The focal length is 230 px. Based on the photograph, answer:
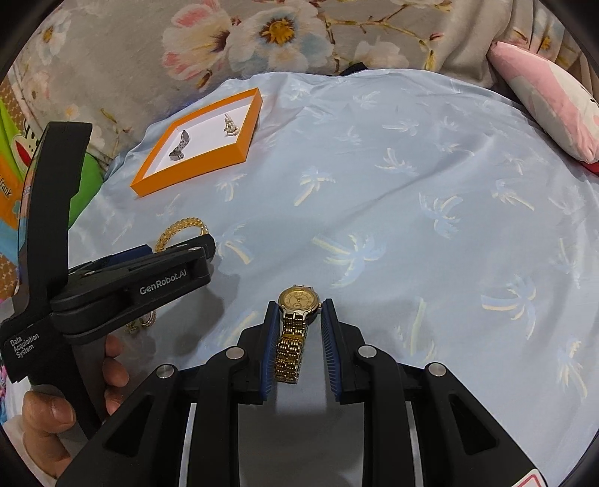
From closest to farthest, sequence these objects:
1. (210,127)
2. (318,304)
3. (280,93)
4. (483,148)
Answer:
(318,304)
(483,148)
(280,93)
(210,127)

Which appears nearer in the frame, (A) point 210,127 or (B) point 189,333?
(B) point 189,333

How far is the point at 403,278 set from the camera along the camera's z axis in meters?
0.13

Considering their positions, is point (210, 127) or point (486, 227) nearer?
point (486, 227)

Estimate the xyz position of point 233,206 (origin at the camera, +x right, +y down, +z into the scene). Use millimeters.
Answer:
(-65, -44, 216)

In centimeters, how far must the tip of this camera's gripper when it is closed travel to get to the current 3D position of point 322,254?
4.5

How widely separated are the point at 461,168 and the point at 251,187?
216 millimetres

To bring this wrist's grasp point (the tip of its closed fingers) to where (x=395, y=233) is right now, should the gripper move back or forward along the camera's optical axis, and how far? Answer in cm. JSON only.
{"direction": "forward", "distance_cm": 2.2}

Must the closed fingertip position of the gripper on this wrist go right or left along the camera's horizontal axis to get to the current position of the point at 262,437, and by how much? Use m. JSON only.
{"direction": "left", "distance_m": 0.021}

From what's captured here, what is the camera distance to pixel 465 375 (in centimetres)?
8.4

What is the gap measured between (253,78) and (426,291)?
493 millimetres

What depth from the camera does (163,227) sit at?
0.749 feet

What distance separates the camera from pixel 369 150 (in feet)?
0.76

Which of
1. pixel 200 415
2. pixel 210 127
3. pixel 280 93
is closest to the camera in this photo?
pixel 200 415

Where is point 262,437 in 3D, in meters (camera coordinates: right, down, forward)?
(-0.019, 0.094, 0.089)

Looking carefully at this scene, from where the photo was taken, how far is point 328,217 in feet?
0.58

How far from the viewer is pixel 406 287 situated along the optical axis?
12.6 cm

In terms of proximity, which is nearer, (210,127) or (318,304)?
(318,304)

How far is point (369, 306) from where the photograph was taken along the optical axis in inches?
4.88

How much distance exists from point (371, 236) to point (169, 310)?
0.16 metres

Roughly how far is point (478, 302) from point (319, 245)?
112 mm

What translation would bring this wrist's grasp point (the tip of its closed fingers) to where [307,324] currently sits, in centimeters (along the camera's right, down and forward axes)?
(0.2, 0.3, -0.8)

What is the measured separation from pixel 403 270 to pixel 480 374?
3.15 inches

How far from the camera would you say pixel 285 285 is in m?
0.15

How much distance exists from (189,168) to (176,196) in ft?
0.14

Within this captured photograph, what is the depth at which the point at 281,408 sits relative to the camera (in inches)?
3.85

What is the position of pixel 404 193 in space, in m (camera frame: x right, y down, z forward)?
(0.084, -0.048, 0.172)
